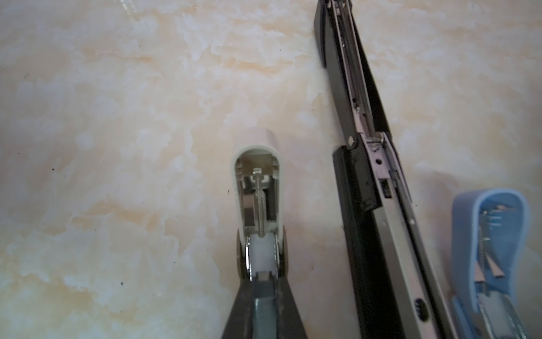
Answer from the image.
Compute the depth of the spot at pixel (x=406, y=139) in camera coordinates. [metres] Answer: approximately 0.164 m
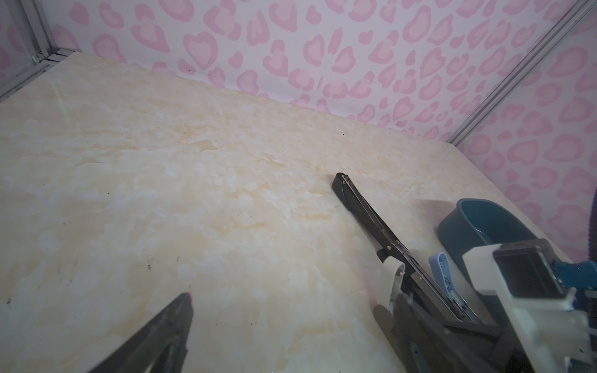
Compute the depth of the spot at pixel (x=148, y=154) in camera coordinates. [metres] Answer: approximately 0.307 m
